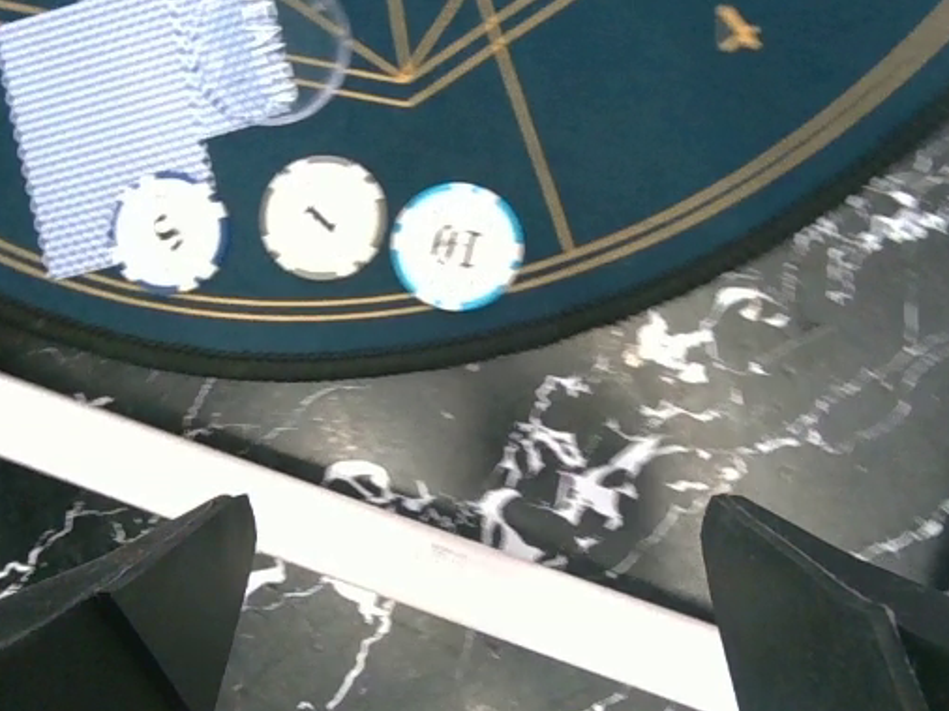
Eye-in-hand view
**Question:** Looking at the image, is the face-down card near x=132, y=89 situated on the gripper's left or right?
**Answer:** Left, that's it.

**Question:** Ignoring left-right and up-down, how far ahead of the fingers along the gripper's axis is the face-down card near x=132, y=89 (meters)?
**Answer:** 0.173m or so.

